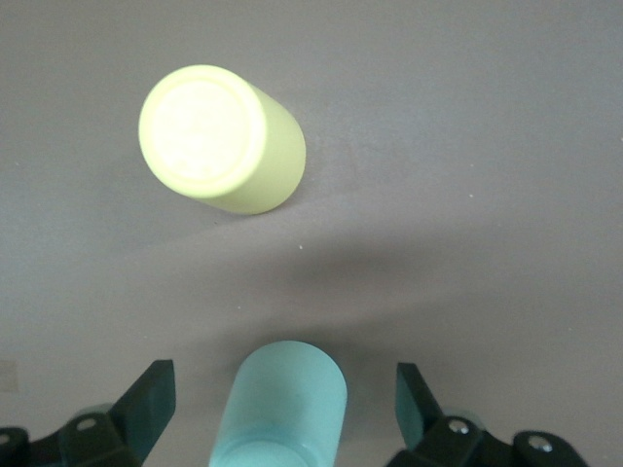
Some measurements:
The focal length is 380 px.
how much further back is the mint cup at pixel (x=287, y=404) compared to the yellow cup at pixel (x=219, y=136)
(Unit: m) Number only.
0.03
Tell me how far it is between the mint cup at pixel (x=287, y=404) and the yellow cup at pixel (x=219, y=136). (Unit: m) Number only.
0.13
What distance separates the spot at (x=65, y=254) from the camera? (Unit: m) Number only.
0.25
Depth estimate for the spot at (x=36, y=115), please. (Unit: m) Number only.
0.25
